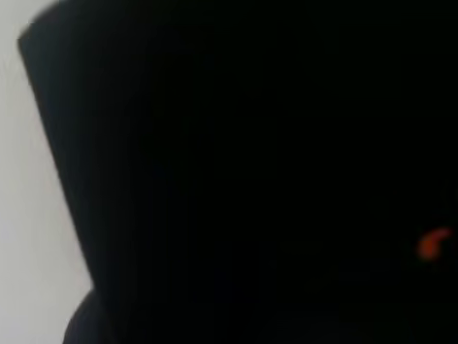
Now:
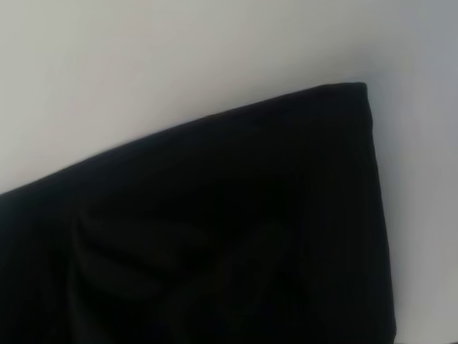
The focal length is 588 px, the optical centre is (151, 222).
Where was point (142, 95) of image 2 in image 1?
out of view
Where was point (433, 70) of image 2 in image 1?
out of view
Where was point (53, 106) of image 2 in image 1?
out of view
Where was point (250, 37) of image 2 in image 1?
out of view
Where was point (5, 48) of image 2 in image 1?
out of view
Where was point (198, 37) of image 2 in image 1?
out of view
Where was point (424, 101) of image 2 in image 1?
out of view
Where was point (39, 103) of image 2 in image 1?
out of view
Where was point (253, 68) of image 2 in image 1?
out of view
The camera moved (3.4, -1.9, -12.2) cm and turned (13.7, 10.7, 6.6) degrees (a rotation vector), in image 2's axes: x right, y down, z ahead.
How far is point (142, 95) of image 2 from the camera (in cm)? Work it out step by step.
Match in image 1: out of view, so can't triangulate
Depth ≈ 28.0 cm
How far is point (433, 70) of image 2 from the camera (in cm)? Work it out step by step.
Match in image 1: out of view, so can't triangulate
Depth ≈ 31.4 cm
